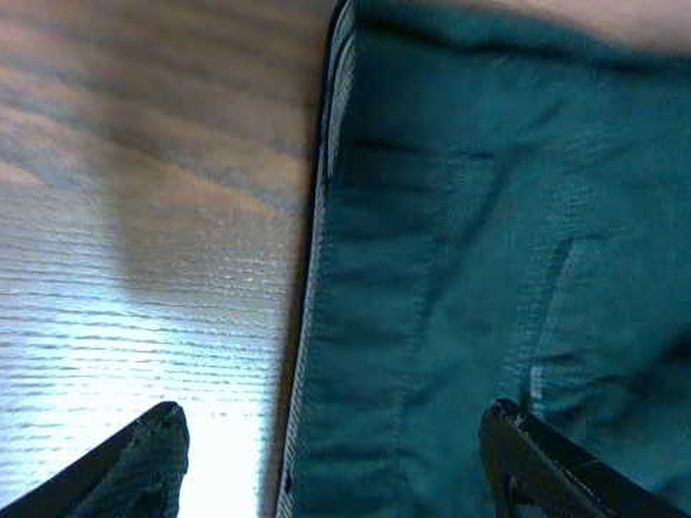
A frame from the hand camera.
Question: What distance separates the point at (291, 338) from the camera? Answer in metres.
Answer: 0.175

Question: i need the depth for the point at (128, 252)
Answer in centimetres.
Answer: 15.1

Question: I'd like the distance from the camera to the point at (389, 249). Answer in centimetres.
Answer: 17.8

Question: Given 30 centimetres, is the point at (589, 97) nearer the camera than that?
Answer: Yes.

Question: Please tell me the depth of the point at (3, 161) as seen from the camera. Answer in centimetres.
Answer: 13.6

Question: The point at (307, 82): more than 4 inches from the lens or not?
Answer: Yes.

